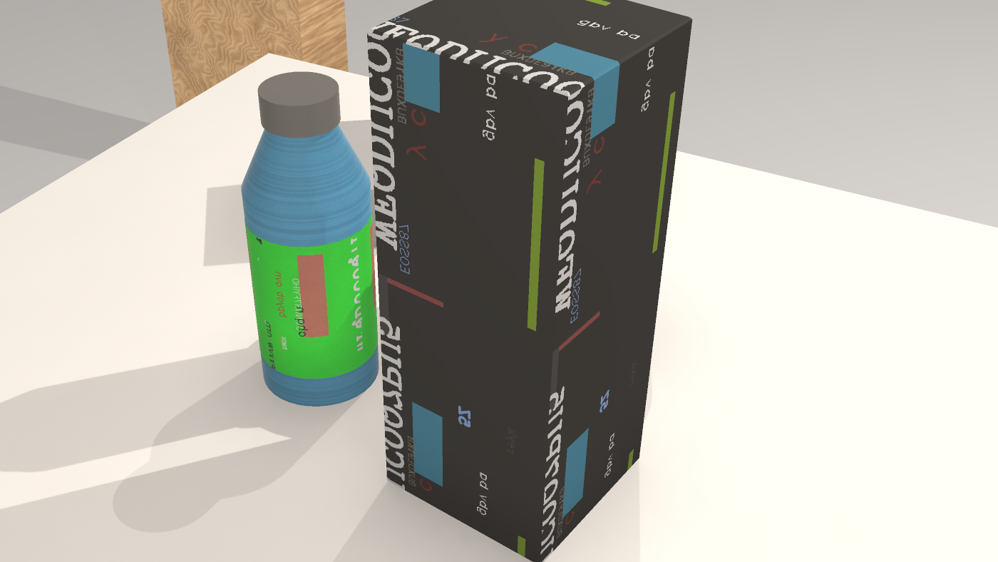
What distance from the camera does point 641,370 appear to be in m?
0.436

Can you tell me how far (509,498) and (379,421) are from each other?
0.297ft

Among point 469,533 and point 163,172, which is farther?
point 163,172

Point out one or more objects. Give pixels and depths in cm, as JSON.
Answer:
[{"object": "bottle", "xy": [311, 246], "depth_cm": 44.7}]

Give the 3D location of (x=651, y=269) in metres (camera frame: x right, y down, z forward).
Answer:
(0.054, -0.004, 0.409)

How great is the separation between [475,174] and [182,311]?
245 mm

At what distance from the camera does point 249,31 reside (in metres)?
1.795

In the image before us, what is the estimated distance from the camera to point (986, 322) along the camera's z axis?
552 mm

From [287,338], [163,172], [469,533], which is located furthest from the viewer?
[163,172]

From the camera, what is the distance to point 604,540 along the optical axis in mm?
433

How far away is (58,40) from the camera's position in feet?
8.114

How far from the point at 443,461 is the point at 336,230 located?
0.097 metres

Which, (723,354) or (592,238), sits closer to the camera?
(592,238)

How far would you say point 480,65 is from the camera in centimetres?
33.1

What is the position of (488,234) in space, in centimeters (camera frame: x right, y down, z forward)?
(-0.3, -1.4, 35.9)

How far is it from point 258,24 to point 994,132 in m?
1.379

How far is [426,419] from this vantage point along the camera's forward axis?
1.383 ft

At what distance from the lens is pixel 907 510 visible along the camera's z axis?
0.449m
